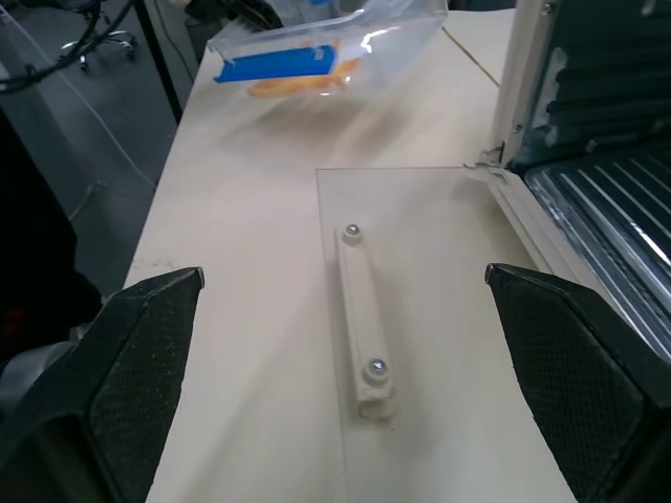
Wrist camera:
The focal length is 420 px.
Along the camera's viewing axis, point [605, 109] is 29.6 centimetres out.
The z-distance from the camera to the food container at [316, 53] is 35.0 centimetres.
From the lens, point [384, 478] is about 19.7 centimetres away.
